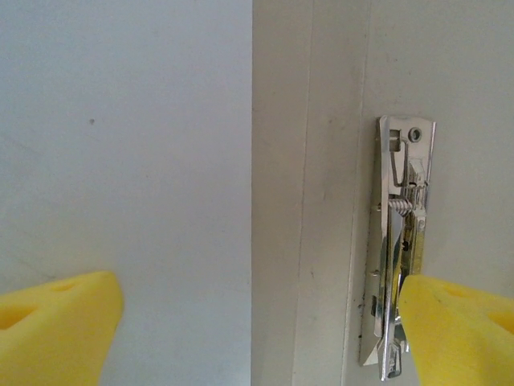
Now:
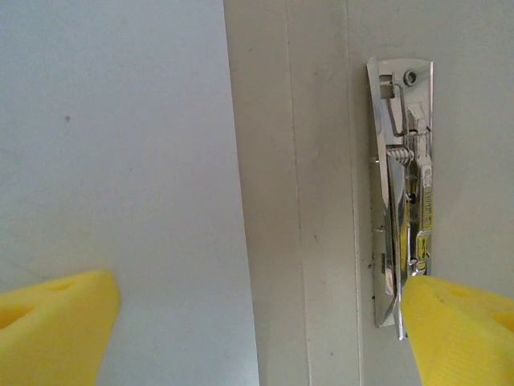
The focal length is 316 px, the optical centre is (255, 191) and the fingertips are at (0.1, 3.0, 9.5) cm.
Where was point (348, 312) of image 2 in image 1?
[335, 349]
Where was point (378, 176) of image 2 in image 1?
[378, 222]
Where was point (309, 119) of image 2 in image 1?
[320, 163]
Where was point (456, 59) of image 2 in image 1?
[455, 121]
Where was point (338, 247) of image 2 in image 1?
[332, 285]
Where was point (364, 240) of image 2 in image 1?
[357, 281]
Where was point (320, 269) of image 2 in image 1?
[313, 305]
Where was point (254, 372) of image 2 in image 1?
out of view
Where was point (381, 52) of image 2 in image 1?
[391, 109]
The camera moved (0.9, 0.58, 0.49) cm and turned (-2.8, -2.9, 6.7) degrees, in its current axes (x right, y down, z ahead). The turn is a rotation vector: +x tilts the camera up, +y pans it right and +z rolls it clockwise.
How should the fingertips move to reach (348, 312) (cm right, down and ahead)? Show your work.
Match in image 1: (335, 349)
Lens distortion: small
Corrected for the turn = (335, 349) rotated by (2.8, 2.9, -6.7) degrees = (367, 321)
Disparity in x = 367 - 348 = 19 px
Pixels from centre = 367 - 255 = 112 px
Depth = (focal length * move right - pixels from centre * move ahead) / disparity = (316 * 0.9 - 112 * 0.49) / 19 = (284.4 - 54.88) / 19 = 229.52 / 19 = 12.1 cm
Right of the camera = (x - centre x) * depth / focal length = (348 - 255) * 12.1 / 316 = 3.6 cm
Down from the camera = (y - centre y) * depth / focal length = (312 - 191) * 12.1 / 316 = 4.6 cm
From the fingertips = (right, down, depth) - fingertips = (3.6, 4.6, 12.1) - (0.1, 3.0, 9.5) = (3.5, 1.6, 2.6) cm
Between the fingers? no
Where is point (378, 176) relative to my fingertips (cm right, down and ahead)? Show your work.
Match in image 1: (378, 222)
Lens distortion: small
Corrected for the turn = (378, 222) rotated by (2.8, 2.9, -6.7) degrees = (398, 191)
Disparity in x = 398 - 378 = 20 px
Pixels from centre = 398 - 255 = 143 px
Depth = (focal length * move right - pixels from centre * move ahead) / disparity = (316 * 0.9 - 143 * 0.49) / 20 = (284.4 - 70.07) / 20 = 214.33 / 20 = 10.7 cm
Right of the camera = (x - centre x) * depth / focal length = (378 - 255) * 10.7 / 316 = 4.2 cm
Down from the camera = (y - centre y) * depth / focal length = (176 - 191) * 10.7 / 316 = -0.5 cm
From the fingertips = (right, down, depth) - fingertips = (4.2, -0.5, 10.7) - (0.1, 3.0, 9.5) = (4.1, -3.5, 1.2) cm
Between the fingers? no
